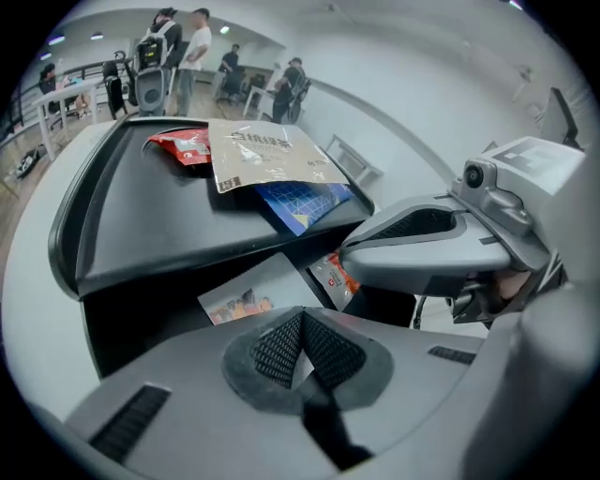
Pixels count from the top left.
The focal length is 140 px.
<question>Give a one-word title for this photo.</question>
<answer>Robotics</answer>
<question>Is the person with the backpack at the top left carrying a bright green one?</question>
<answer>No, the backpack looks pale grey or white with dark parts.</answer>
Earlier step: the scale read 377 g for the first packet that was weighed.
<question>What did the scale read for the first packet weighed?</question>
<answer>377 g</answer>
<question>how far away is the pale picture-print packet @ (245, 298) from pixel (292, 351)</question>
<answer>About 2.0 in.</answer>
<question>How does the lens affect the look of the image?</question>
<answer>It has a strong fisheye effect, with curved lines and dark corners.</answer>
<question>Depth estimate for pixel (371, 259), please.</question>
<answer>It's 2.9 in away.</answer>
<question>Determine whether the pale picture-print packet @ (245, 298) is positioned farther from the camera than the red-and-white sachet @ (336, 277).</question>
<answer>No.</answer>
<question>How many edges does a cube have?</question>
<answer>A cube has 12 edges.</answer>
